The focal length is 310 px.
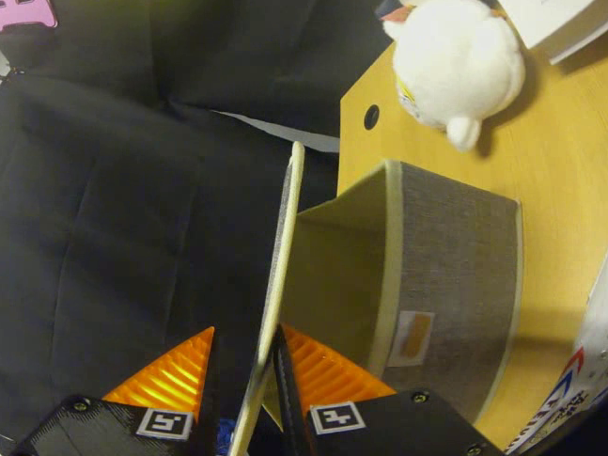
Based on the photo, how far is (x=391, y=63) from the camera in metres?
0.527

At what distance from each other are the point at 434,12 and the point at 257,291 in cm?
94.0

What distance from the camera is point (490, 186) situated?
11.63 inches

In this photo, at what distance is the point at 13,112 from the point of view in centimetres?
81.2

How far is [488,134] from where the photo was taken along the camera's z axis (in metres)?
0.297

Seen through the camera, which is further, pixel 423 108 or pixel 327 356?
pixel 423 108

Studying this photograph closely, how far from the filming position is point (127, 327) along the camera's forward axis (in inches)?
33.60

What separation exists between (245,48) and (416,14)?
56.5 centimetres

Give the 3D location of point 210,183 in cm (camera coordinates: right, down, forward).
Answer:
(-30.8, -16.8, 98.3)

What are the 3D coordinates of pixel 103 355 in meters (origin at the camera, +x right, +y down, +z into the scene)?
(-0.650, 0.528, 0.809)

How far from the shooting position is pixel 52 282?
800 mm

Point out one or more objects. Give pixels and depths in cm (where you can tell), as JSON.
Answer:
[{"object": "square black-and-white marker", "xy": [164, 423], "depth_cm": 6.0}, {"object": "lid", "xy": [282, 250]}]

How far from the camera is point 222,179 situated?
98.7 cm

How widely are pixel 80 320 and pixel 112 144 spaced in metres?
0.754

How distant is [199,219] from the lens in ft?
3.185

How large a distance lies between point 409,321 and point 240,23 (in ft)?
2.466

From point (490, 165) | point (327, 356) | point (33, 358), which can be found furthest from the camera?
point (33, 358)

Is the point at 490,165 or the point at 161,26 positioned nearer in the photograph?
the point at 490,165
